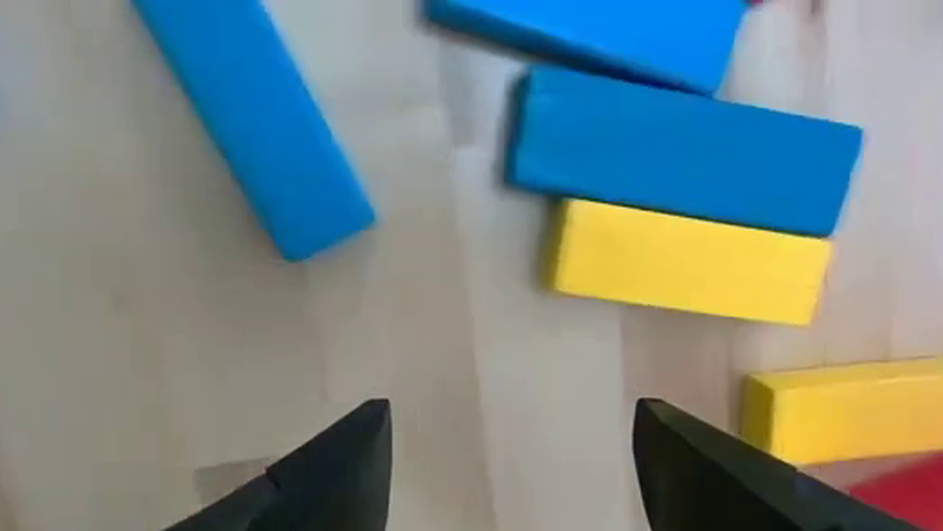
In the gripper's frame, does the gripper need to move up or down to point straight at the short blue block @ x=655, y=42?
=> It's up.
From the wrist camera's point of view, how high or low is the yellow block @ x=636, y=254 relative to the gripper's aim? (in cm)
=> Estimate: 2.0 centimetres up.
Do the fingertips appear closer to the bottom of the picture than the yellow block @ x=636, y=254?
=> Yes.
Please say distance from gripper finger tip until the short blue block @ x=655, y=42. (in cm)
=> Approximately 10.0 centimetres.
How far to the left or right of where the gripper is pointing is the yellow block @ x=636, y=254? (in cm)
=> Something like 3.6 centimetres right.
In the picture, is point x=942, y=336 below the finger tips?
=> No.
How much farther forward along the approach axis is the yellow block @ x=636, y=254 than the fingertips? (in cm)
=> That'd be 5.3 centimetres.
